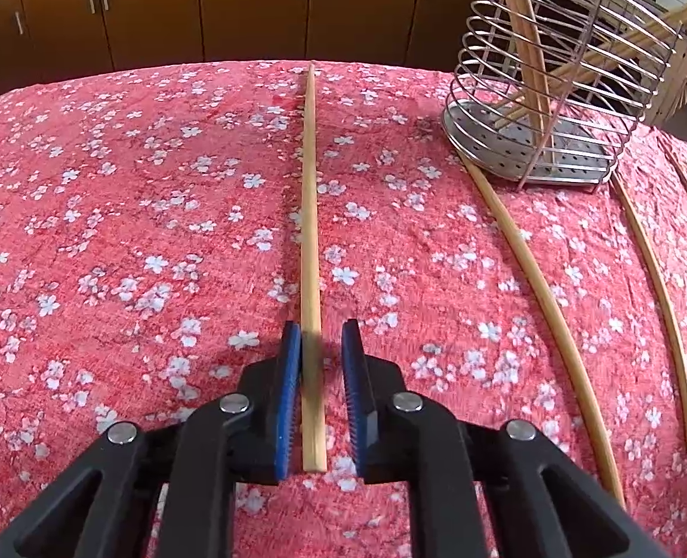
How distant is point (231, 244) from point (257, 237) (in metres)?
0.012

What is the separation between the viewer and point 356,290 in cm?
14.6

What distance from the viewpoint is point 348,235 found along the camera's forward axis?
0.529 ft

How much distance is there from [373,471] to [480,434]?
26 mm

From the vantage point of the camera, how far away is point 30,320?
11.5cm

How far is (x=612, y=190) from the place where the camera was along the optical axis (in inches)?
8.46

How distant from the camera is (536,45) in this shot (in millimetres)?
137

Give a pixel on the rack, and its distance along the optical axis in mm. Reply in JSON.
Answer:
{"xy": [550, 90], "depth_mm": 159}

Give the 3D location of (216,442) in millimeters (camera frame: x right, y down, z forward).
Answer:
(-24, 33, 64)

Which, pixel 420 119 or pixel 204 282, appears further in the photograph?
pixel 420 119

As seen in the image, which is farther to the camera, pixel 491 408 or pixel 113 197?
pixel 113 197

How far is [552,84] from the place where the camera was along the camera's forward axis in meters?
0.157

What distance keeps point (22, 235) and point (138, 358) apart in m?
0.106

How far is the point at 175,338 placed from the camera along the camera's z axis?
0.125m

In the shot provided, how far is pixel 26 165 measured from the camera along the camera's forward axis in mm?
164

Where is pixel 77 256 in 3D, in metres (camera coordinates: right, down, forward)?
(-0.121, -0.007, 0.136)

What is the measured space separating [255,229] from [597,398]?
170 mm

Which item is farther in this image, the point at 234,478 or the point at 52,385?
the point at 52,385
